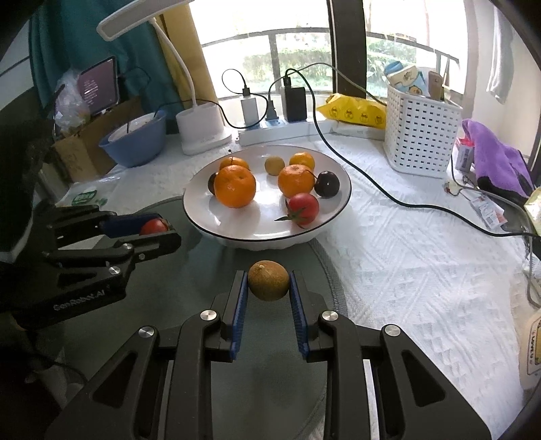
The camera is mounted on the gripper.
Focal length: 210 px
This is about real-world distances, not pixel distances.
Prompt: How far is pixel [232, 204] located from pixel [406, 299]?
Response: 184 mm.

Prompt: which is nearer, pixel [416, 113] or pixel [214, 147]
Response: Pixel [416, 113].

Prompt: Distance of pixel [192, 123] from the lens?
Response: 363 mm.

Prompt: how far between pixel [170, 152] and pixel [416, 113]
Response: 442 mm.

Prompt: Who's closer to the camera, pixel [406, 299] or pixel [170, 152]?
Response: Pixel [406, 299].

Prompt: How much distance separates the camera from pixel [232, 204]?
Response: 207 mm.

